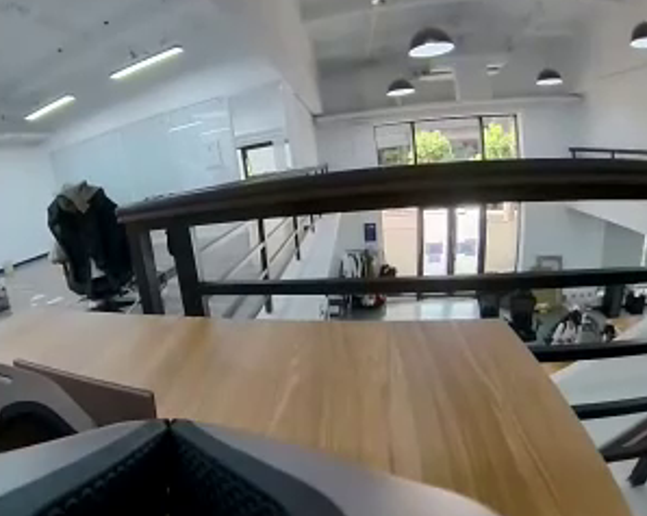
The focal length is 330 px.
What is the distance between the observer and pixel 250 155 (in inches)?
188.37

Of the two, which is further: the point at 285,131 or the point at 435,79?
the point at 435,79

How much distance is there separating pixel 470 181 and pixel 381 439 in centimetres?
51.6

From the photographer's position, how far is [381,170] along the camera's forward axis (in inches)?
27.38

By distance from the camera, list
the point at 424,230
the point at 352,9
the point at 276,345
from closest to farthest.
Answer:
1. the point at 276,345
2. the point at 352,9
3. the point at 424,230

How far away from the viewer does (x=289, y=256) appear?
8.918ft

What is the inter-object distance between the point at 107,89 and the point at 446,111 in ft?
18.911

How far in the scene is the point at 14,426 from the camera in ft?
0.359

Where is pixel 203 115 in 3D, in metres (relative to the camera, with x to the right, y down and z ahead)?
(-1.630, -2.141, 4.430)

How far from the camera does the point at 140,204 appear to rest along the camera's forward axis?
72.0 cm

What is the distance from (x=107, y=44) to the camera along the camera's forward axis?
3573 mm

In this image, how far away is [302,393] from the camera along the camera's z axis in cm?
42.4

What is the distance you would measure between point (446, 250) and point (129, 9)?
6.595 m

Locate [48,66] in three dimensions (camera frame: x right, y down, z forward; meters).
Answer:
(-3.805, -3.118, 3.372)

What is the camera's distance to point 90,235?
1611 millimetres

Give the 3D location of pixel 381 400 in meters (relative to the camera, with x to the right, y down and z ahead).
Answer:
(0.080, 0.175, 0.417)

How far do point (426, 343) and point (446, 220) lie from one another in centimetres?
655.2

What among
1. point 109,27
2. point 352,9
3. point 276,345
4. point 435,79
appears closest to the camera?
point 276,345

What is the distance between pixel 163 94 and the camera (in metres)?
4.312

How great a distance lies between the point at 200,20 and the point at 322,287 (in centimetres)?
489.9

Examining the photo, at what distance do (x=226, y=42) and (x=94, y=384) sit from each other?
5207 millimetres

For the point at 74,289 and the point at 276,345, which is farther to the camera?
the point at 74,289

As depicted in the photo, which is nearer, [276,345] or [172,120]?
[276,345]
